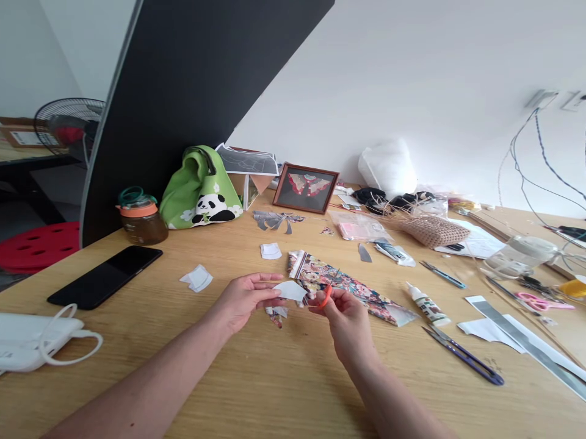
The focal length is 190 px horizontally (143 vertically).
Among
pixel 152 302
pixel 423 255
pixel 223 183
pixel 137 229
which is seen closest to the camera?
pixel 152 302

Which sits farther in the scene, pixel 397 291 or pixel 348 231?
pixel 348 231

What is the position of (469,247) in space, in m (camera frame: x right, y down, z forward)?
(0.619, 0.131, 0.667)

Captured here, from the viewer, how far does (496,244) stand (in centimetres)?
74.9

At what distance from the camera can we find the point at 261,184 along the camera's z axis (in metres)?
0.712

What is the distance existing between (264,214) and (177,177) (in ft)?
0.989

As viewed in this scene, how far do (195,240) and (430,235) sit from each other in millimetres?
720

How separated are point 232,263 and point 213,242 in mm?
115

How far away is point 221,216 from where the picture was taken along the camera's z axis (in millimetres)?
558

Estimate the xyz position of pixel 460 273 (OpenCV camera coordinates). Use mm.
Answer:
(485, 210, 553)

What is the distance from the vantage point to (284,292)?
326mm

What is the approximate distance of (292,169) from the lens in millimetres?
759

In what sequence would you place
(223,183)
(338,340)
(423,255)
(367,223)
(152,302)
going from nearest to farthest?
(338,340), (152,302), (223,183), (423,255), (367,223)

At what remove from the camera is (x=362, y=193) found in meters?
0.979

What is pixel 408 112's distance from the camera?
1.224 meters

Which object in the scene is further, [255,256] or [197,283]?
[255,256]

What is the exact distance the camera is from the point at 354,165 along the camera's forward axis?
121.3cm

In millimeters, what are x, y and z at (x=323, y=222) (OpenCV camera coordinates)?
(114, 17, 708)

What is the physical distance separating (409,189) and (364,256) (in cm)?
78.6

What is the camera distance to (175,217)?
1.711 ft

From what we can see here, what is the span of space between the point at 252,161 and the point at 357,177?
81.0 cm

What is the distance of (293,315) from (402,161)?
112.3 cm
